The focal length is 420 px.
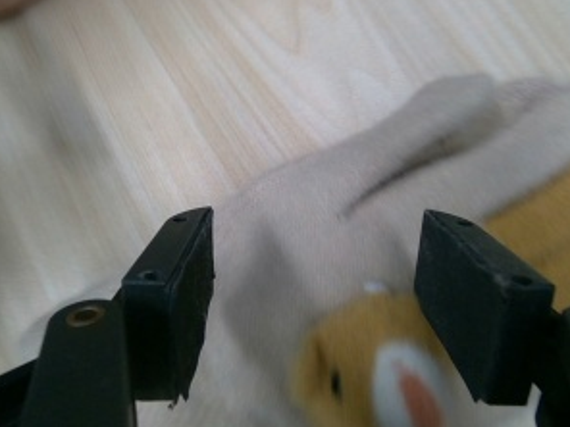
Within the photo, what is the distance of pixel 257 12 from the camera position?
169 mm

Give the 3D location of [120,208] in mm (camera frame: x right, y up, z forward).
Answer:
(-63, 2, 157)

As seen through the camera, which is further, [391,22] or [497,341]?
[391,22]

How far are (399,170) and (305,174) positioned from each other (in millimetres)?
27

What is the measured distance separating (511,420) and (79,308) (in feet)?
0.358

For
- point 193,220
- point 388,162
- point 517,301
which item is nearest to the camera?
point 517,301

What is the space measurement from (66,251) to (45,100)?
64 millimetres

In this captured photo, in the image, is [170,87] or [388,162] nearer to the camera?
[388,162]

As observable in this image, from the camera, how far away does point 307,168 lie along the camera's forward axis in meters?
0.125

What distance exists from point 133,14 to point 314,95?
8.6 cm

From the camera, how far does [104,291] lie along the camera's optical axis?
0.150m

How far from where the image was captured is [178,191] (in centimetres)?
15.7

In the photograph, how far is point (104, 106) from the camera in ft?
0.545

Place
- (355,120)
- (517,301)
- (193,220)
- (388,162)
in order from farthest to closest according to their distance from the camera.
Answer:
(355,120) → (388,162) → (193,220) → (517,301)

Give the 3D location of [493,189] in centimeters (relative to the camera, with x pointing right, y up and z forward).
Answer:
(5.5, 0.6, 11.2)

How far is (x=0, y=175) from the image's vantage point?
163mm

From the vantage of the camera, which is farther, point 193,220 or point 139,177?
point 139,177

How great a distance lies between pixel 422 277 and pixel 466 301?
17 mm

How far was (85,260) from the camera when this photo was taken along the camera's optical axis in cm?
15.4

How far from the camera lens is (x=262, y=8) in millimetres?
170

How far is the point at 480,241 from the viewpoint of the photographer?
8.2 cm

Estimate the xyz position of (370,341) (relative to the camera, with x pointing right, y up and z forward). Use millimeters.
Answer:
(22, -33, 108)

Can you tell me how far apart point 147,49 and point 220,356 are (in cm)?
12.7
